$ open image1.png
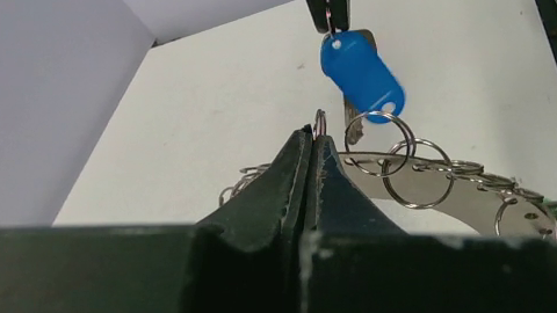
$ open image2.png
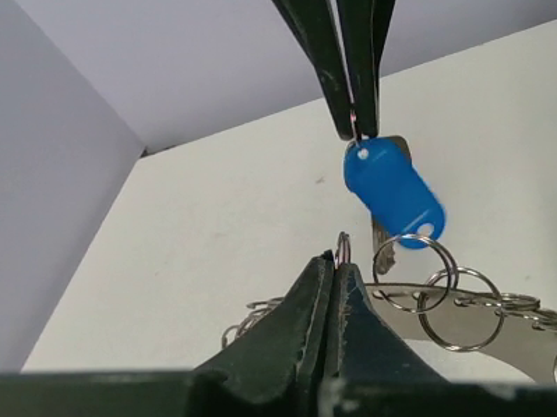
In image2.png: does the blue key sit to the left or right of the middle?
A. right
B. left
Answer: A
